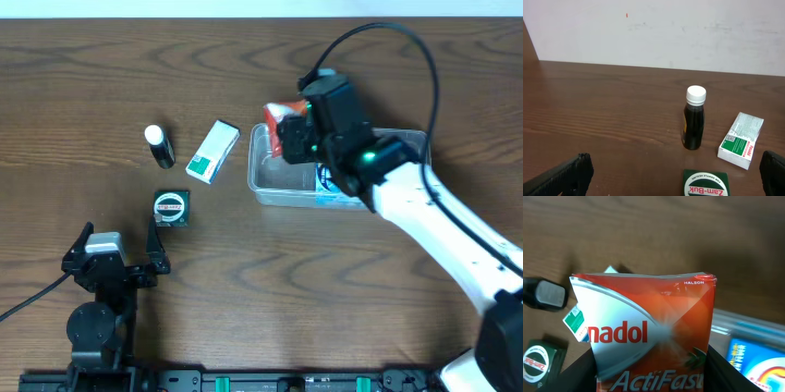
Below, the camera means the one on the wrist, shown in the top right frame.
**Tell me how to nudge the arm so it's aiming right at the green Zam-Buk tin at (704, 184).**
Move the gripper 1.7 inches to the right and 5.3 inches down.

**how much further forward from fingertips to the green Zam-Buk tin at (704, 184)**
Still 3.5 inches.

